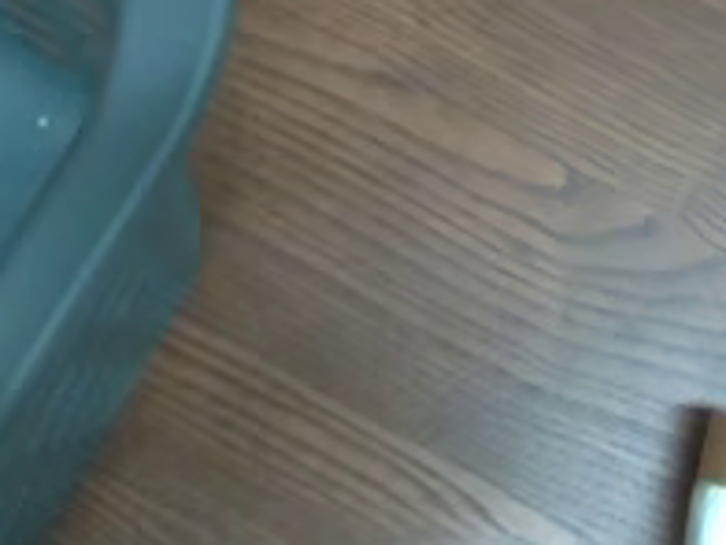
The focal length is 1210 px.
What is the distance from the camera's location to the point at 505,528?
1.515ft

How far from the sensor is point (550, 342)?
1.539 feet

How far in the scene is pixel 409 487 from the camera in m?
0.465

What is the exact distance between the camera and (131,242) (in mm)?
205

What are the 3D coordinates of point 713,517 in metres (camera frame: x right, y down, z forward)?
(0.129, 0.090, 0.434)

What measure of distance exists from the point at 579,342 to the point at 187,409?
0.154m

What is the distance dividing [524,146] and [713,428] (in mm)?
133

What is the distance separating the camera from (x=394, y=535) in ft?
1.521

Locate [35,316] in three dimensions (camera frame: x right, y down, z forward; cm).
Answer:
(-5.1, 0.7, 19.6)

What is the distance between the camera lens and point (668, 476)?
46.0 centimetres

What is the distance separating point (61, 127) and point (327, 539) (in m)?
0.182

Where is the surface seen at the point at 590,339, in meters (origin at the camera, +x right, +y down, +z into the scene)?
(0.090, 0.026, 0.468)

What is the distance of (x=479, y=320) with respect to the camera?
1.547 ft

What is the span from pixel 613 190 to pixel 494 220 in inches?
1.94

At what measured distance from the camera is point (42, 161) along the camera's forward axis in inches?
17.79

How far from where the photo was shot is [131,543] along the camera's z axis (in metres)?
0.469
